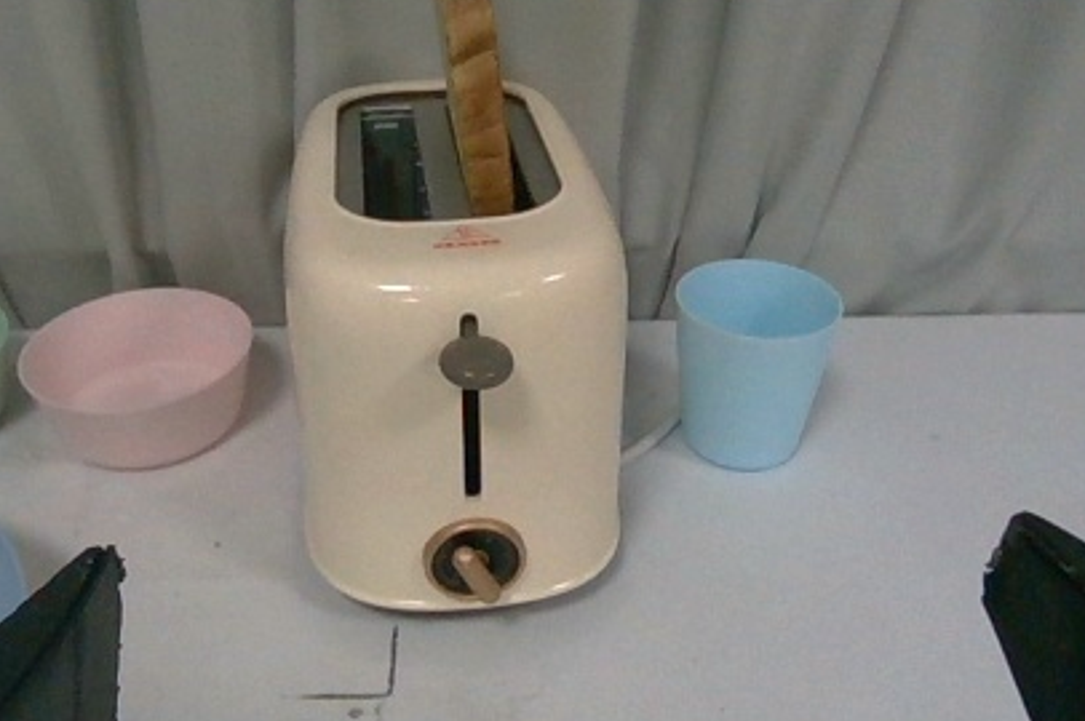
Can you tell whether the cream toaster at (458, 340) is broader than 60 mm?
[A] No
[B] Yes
B
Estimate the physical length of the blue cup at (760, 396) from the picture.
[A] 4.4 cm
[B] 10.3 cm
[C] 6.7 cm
B
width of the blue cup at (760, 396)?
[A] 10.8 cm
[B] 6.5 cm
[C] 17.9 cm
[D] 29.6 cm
B
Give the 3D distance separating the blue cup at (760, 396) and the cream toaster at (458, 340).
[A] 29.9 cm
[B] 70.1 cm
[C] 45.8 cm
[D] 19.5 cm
D
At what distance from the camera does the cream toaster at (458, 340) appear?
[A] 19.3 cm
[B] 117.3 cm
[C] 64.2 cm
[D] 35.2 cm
D
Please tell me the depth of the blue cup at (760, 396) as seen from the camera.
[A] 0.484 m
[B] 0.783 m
A
